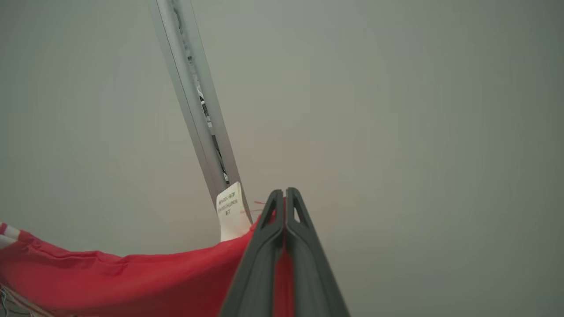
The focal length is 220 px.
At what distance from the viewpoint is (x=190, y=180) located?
0.433 meters

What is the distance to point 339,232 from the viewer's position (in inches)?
17.40

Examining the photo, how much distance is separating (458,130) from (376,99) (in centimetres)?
13.5

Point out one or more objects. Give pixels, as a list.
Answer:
- garment (132, 273)

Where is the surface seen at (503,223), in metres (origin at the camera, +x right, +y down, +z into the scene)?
(0.383, 0.081, 0.358)

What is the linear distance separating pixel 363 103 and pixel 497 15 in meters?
0.202

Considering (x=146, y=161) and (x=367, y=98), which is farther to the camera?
(x=146, y=161)

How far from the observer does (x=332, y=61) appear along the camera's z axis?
0.349 meters

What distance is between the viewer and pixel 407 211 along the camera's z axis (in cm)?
40.0

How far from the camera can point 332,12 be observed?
0.325m

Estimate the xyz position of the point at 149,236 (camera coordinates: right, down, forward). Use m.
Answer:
(-0.302, 0.136, 0.489)

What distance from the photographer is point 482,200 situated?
357 mm

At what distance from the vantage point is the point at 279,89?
1.225 feet

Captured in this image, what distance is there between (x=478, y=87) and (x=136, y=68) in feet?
1.816

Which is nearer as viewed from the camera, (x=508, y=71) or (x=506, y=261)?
(x=508, y=71)

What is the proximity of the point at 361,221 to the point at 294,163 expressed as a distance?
6.96 inches

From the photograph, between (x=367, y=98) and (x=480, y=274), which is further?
(x=480, y=274)

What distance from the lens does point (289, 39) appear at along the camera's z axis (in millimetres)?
347
